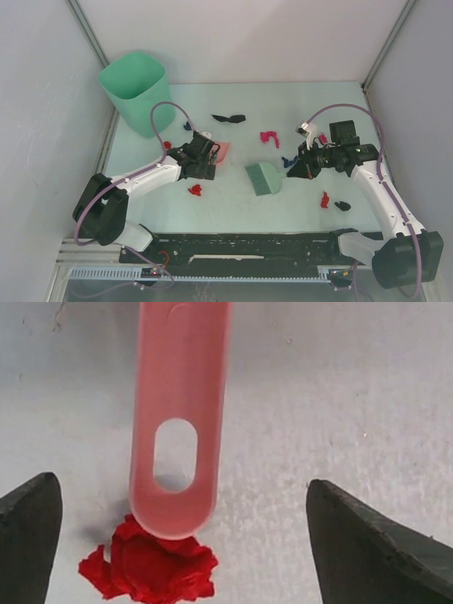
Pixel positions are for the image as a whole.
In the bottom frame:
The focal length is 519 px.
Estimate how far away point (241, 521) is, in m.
0.208
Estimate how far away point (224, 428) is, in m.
0.196
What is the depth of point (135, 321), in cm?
18.4
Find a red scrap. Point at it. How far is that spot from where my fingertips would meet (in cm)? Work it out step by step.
Where the fingertips would meet: pixel (180, 493), depth ≈ 14.9 cm
Red scrap: pixel (151, 569), depth ≈ 19.5 cm
Ahead = object depth - fingertip depth = 19.5 - 14.9 = 4.6 cm
Right of the fingertips ≈ -1.2 cm
Down from the fingertips ≈ 3.4 cm
Straight-line distance = √(ahead² + right² + down²) = √(4.6² + (-1.2)² + 3.4²) = 5.8 cm
